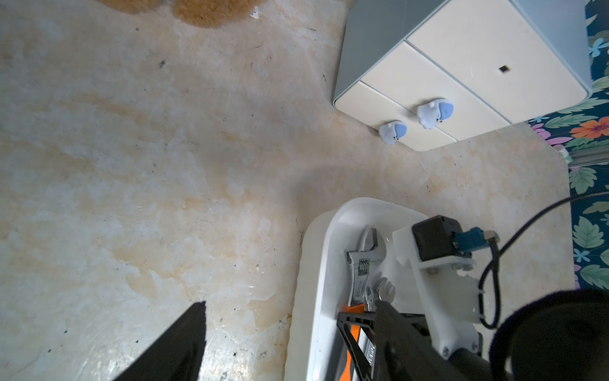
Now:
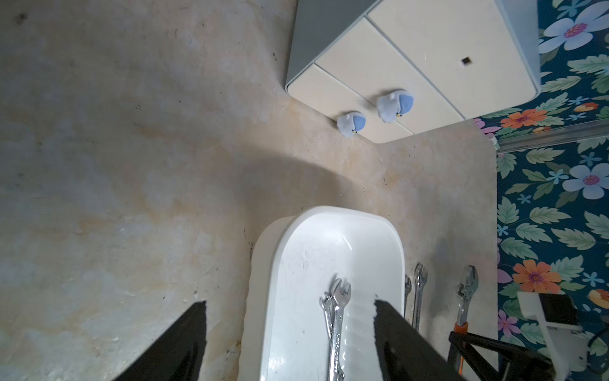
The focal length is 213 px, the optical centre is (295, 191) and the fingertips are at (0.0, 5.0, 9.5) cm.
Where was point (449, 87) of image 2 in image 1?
[489, 93]
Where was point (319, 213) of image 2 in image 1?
[361, 204]
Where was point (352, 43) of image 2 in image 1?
[394, 62]
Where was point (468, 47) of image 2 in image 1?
[503, 56]
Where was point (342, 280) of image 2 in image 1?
[385, 279]
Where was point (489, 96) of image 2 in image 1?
[535, 100]
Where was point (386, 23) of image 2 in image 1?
[424, 44]
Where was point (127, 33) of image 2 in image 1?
[221, 68]
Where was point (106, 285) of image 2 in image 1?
[198, 248]
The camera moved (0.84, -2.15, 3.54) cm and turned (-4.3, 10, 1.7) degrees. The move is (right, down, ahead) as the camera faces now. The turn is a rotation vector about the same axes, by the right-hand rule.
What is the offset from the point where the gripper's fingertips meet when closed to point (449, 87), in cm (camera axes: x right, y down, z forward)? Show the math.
Same point in image 1: (489, 93)
Lens distortion: small
Without the rotation = (489, 93) rotated by (4.3, -10, -1.7) degrees = (432, 82)
Disparity in x = 432 - 449 = -17 px
Pixels from centre = 432 - 295 = 137 px
Depth = (focal length · move right - pixels from centre · move ahead) / disparity = (213 · 0.84 - 137 · 3.54) / (-17) = (178.92 - 484.98) / (-17) = -306.06 / (-17) = 18.0 cm
Right of the camera ≈ 13.1 cm
Down from the camera ≈ -8.3 cm
Offset = (right, down, depth) - fingertips = (13.1, -8.3, 18.0) - (0.0, 5.0, 9.5) = (13.1, -13.3, 8.5) cm
Between the fingers? no
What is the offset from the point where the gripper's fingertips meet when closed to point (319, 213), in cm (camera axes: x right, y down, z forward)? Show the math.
Same point in image 1: (361, 204)
Lens distortion: small
Without the rotation = (361, 204) rotated by (4.3, -10, -1.7) degrees = (322, 186)
Disparity in y = 186 - 213 = -27 px
Pixels from centre = 186 - 191 = -5 px
Depth = (focal length · move down - pixels from centre · move ahead) / disparity = (213 · (-2.15) - (-5) · 3.54) / (-27) = (-457.95 - (-17.7)) / (-27) = -440.25 / (-27) = 16.3 cm
Right of the camera = (x - centre x) · depth / focal length = (319 - 295) · 16.3 / 213 = 1.8 cm
Down from the camera = (y - centre y) · depth / focal length = (213 - 191) · 16.3 / 213 = 1.7 cm
Offset = (right, down, depth) - fingertips = (1.8, 1.7, 16.3) - (0.0, 5.0, 9.5) = (1.8, -3.3, 6.8) cm
Between the fingers? no
